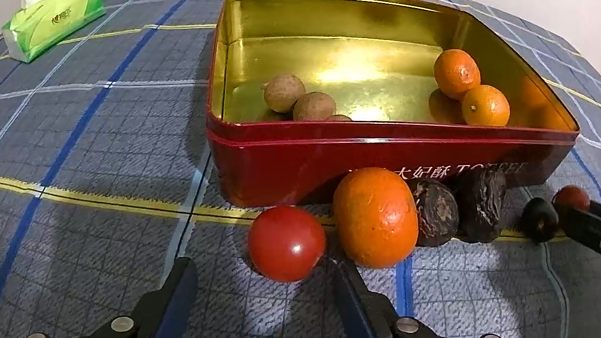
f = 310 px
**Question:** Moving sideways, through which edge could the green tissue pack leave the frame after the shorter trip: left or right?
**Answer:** Left.

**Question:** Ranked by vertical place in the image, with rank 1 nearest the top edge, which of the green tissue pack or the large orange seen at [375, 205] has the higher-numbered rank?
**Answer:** The large orange.

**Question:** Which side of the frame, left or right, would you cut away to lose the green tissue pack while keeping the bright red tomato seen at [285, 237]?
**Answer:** Left.

